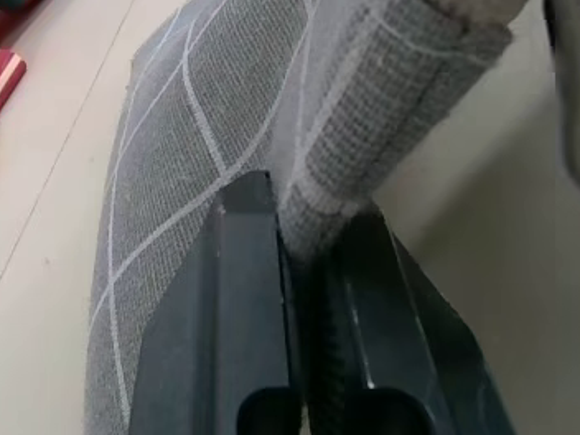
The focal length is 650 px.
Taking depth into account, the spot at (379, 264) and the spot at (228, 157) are 5 centimetres apart.
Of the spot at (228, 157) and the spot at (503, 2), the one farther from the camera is the spot at (228, 157).
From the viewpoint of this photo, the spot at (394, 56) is 6 centimetres away.
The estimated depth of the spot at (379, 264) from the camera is 7 centimetres.
